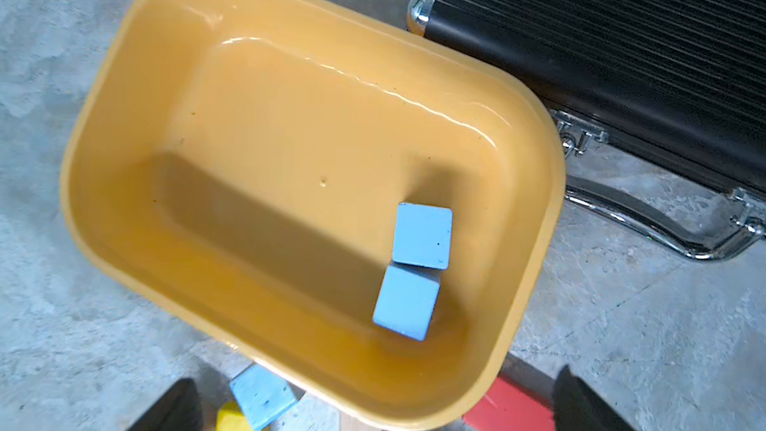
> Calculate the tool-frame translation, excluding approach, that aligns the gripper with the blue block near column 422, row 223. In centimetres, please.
right by 2.8 cm / down by 4.4 cm
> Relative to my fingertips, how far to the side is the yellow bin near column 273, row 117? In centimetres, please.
left by 6.3 cm
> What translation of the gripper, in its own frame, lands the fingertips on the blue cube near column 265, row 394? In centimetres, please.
left by 5.8 cm / down by 12.8 cm / forward by 9.5 cm
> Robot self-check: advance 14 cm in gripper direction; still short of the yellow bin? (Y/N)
Y
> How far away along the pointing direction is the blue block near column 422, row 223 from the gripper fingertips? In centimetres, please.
about 12.9 cm
